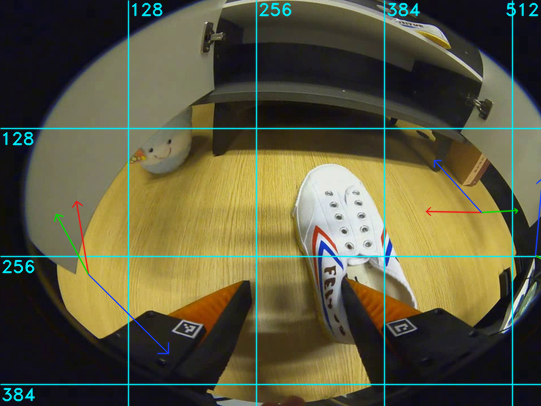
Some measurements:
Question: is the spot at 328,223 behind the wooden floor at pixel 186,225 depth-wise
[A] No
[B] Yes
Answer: A

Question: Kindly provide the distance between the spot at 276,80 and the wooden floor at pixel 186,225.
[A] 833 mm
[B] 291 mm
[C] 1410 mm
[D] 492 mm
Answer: B

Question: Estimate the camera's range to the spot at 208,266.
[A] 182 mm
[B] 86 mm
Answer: A

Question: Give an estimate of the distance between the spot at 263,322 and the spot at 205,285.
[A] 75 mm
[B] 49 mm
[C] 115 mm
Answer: A

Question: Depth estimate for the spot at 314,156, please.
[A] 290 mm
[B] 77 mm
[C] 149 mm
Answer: A

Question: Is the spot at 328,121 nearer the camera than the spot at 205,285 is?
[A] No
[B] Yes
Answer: A

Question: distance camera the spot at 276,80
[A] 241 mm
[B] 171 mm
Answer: A

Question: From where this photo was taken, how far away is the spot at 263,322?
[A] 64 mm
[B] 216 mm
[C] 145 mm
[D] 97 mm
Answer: C

